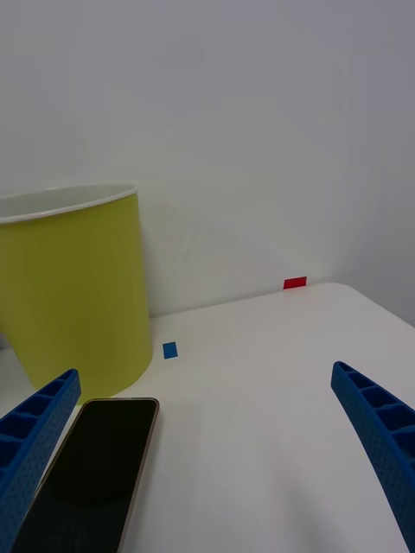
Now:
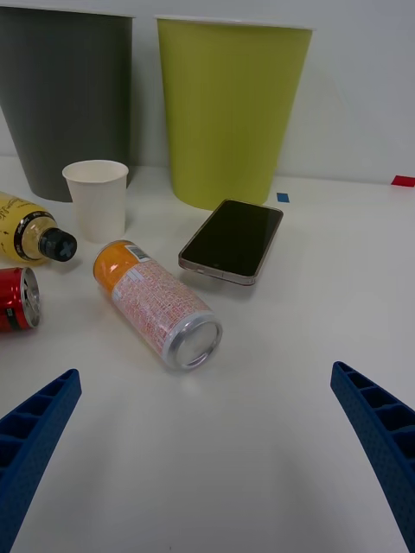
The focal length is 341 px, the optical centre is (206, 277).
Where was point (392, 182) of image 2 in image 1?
[283, 287]
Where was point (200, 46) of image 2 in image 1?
out of view
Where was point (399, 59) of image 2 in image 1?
[242, 183]
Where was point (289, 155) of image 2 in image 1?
[168, 292]
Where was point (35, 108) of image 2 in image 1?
out of view
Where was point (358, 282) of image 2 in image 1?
[270, 477]
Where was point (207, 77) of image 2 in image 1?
[16, 274]
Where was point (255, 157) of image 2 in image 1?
[114, 331]
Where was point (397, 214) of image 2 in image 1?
[296, 333]
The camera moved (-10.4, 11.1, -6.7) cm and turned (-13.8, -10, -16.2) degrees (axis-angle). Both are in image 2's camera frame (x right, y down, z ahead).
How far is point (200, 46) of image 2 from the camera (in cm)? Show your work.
Match in image 1: out of view, so can't triangulate
Estimated depth: about 37.1 cm
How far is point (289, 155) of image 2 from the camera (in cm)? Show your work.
Match in image 1: (168, 292)
Lens distortion: small
Without the rotation = (168, 292) rotated by (13.8, 10, 16.2) degrees = (236, 207)
Shift in x = 236 - 289 = -53 px
Pixels from centre = 236 - 206 = 30 px
Depth = (focal length * move right - pixels from centre * move ahead) / shift = (341 * (-10.4) - 30 * (-6.7)) / (-53) = (-3546.4 - (-201)) / (-53) = -3345.4 / (-53) = 63.1 cm
